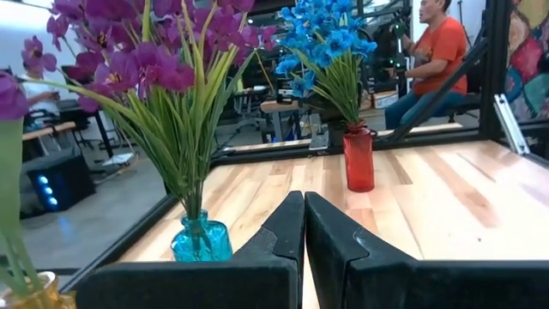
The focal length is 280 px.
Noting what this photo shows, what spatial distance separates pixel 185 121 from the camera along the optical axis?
219 mm

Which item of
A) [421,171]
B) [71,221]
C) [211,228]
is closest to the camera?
[211,228]

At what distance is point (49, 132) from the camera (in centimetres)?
300.6

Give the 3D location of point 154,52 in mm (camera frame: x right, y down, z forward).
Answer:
(-68, -58, 153)

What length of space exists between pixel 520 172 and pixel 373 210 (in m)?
0.294

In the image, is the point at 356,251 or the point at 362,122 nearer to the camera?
the point at 356,251

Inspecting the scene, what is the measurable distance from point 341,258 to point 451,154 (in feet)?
2.241

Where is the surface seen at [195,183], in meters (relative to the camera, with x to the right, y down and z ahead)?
(-0.078, 0.025, 0.265)

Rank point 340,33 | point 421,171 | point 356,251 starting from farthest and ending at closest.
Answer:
point 421,171 > point 340,33 > point 356,251

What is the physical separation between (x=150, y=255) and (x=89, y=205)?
119.92 inches

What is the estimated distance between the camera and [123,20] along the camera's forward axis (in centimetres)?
19.5

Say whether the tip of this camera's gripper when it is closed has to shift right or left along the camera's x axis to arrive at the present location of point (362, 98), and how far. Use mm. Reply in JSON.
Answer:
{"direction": "right", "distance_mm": 162}

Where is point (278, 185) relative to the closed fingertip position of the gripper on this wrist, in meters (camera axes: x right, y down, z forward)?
(-0.008, 0.044, 0.509)

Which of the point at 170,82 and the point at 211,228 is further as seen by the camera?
the point at 211,228

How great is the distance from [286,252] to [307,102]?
535 mm

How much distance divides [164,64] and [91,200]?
3522 millimetres

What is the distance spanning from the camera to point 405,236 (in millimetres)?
386

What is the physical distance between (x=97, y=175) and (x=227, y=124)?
6.954 feet

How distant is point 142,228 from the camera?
1.649 feet

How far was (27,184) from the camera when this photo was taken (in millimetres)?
2859

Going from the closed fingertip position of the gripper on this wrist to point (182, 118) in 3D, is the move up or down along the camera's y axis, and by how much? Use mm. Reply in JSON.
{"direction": "up", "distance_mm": 49}

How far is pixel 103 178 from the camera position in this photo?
367.3cm

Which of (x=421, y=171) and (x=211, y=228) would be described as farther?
(x=421, y=171)

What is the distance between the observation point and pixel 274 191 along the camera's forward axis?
1.945 feet

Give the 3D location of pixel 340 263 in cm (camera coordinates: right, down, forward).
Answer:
(1.4, 2.4, 6.2)

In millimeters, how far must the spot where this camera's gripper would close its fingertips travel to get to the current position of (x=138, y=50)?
126

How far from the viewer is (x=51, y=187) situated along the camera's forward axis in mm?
2826
